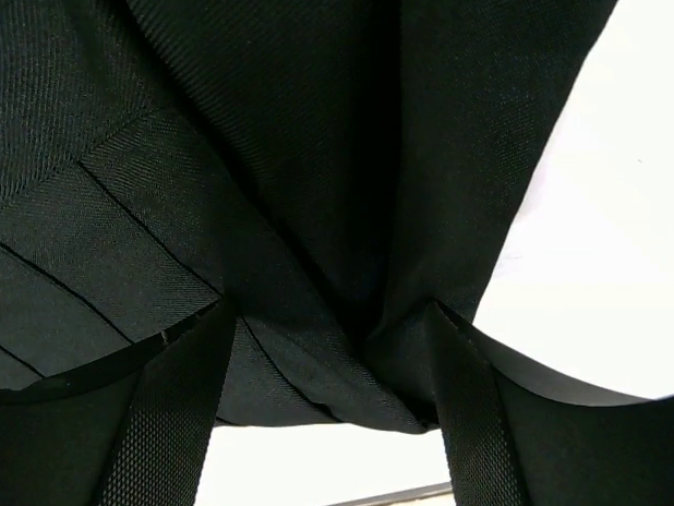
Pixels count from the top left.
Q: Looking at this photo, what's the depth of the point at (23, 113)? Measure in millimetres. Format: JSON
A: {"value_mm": 110}
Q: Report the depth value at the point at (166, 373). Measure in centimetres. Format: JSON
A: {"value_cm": 9.2}
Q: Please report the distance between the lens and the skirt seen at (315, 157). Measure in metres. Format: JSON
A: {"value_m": 0.115}
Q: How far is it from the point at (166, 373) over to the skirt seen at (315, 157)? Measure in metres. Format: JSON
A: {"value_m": 0.064}
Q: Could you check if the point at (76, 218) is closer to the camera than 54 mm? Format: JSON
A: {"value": false}
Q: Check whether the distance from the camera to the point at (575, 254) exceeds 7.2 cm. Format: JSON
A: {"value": true}
